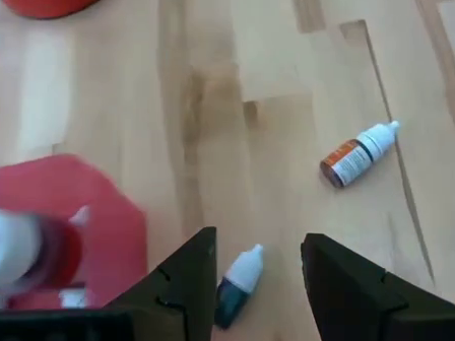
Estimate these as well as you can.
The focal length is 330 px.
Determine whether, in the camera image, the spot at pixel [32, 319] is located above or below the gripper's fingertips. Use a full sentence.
In the camera image, the spot at pixel [32, 319] is below the gripper's fingertips.
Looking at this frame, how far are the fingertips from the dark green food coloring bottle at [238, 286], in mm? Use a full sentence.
The dark green food coloring bottle at [238, 286] is located 77 millimeters from the end effector's fingertips.
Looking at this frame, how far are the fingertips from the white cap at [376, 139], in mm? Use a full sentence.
The white cap at [376, 139] is located 106 millimeters from the end effector's fingertips.
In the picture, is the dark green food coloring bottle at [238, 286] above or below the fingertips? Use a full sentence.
The dark green food coloring bottle at [238, 286] appears below the fingertips in the picture.
